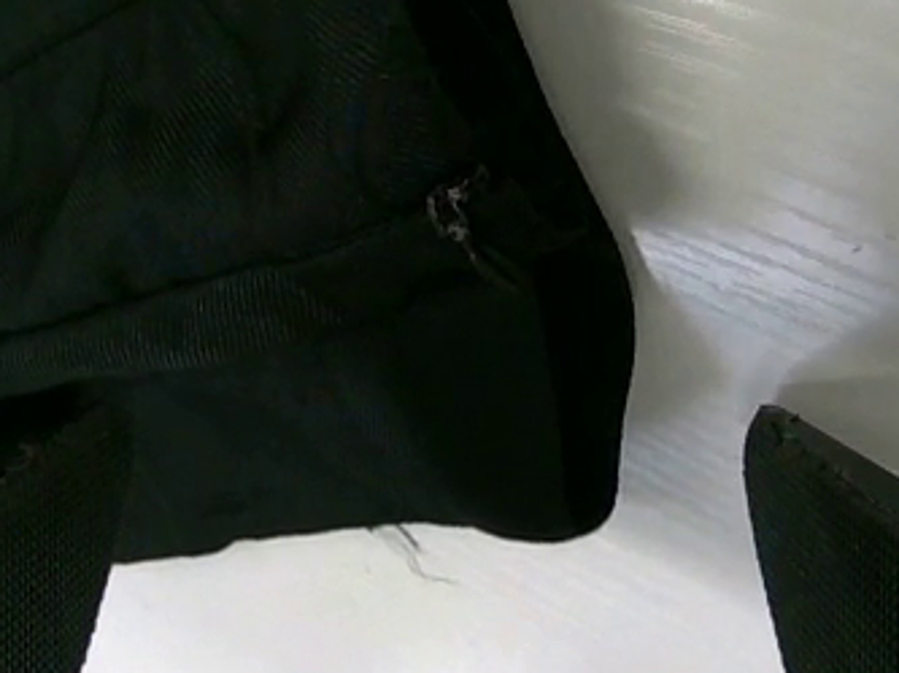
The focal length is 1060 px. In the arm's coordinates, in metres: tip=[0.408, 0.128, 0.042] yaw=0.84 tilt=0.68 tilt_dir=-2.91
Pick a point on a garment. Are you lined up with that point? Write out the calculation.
Garment: at (60, 60)
Going straight down, the gripper lands at: (480, 388)
Offset right in the image: about -0.076 m
Offset up in the image: about 0.040 m
Image right, in the arm's axes = (cos(yaw), sin(yaw)) = (cos(0.84), sin(0.84)) = (0.667, 0.745)
Image up, in the arm's axes = (-sin(yaw), cos(yaw)) = (-0.745, 0.667)
Move = offset right * image right + offset up * image up = -0.076 * (0.667, 0.745) + 0.040 * (-0.745, 0.667) = (-0.080, -0.030) m
Target = tip + move = (0.408, 0.128) + (-0.080, -0.030) = (0.328, 0.098) m
Distance to move = sqrt((-0.080)^2 + (-0.030)^2) = 0.085 m
Lined up (within 0.02 m)? 0.085 >= 0.02, so no
